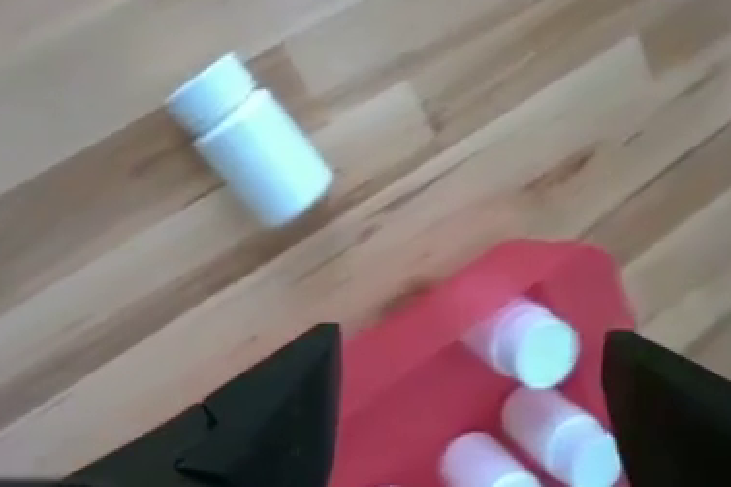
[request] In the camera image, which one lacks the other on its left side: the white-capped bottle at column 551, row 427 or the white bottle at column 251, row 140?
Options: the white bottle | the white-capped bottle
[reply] the white bottle
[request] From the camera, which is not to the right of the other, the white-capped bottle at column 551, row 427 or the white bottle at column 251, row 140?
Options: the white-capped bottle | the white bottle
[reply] the white bottle
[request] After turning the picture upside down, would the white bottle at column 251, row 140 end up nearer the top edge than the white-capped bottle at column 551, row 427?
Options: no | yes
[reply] no
